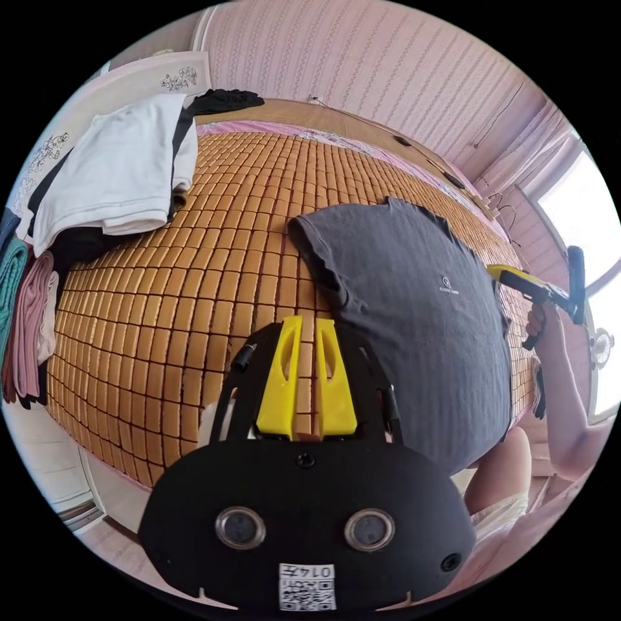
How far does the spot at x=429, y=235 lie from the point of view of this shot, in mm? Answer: 347 millimetres.
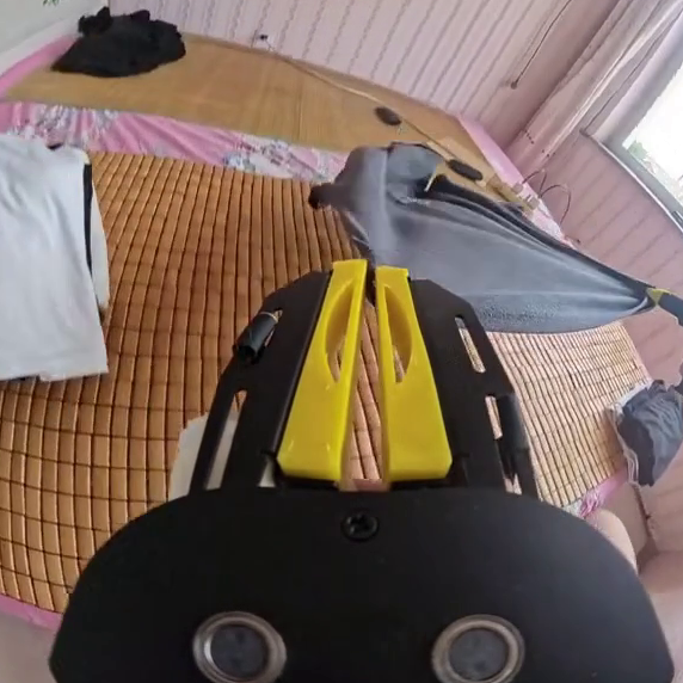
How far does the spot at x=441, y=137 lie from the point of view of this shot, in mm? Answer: 1334 millimetres.
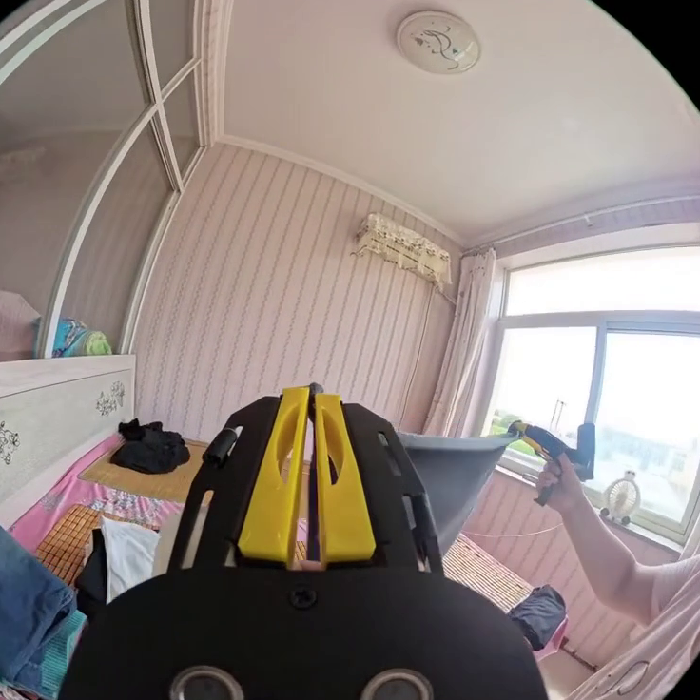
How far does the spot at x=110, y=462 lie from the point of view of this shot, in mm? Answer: 935 millimetres.
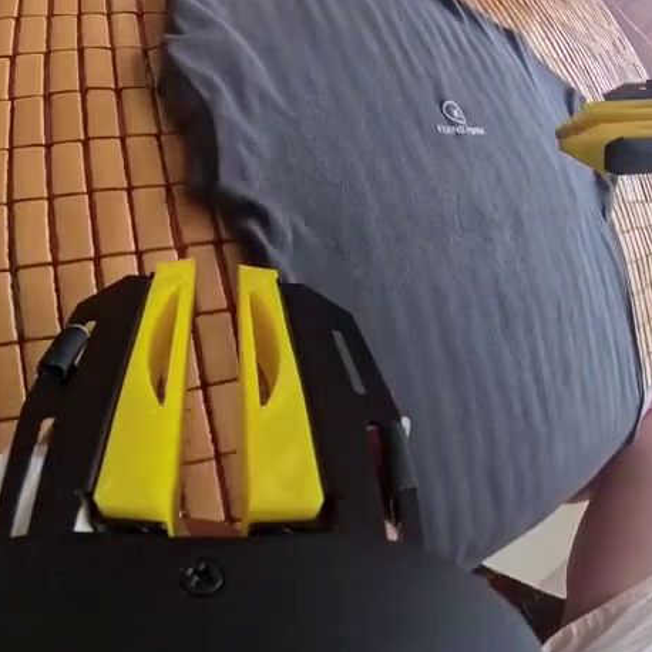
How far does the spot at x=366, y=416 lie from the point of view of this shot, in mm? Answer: 83 millimetres.
